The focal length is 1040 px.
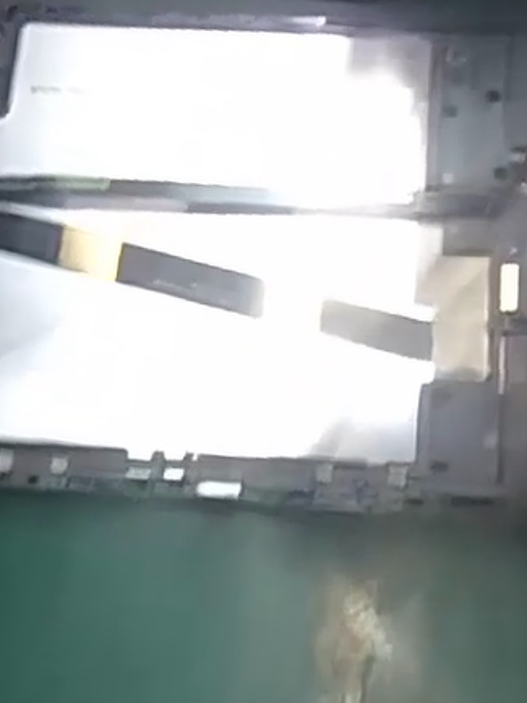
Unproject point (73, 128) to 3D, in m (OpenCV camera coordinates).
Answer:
(-0.059, -0.070, 0.324)

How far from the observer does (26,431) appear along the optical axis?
308 millimetres

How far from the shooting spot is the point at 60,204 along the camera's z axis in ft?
1.04

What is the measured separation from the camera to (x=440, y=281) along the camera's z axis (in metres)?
0.30

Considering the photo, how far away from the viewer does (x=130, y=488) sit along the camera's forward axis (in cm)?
30.4

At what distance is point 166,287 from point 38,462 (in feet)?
0.20

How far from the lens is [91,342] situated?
31.2 centimetres

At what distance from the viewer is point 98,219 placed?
318mm

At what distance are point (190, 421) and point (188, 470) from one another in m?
0.01

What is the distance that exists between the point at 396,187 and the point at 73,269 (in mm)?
100

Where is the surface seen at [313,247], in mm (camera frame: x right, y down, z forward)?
(15, -31, 310)

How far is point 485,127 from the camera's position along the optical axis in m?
0.31

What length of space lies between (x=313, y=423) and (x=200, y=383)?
0.115ft

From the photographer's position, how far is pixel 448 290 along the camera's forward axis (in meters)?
0.30

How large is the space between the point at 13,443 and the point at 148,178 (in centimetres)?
8.5

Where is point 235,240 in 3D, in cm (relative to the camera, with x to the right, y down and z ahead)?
(-0.8, -3.3, 31.2)

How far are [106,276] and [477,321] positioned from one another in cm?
11.1

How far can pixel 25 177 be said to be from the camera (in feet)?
1.04

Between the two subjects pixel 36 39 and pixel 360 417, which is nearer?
pixel 360 417
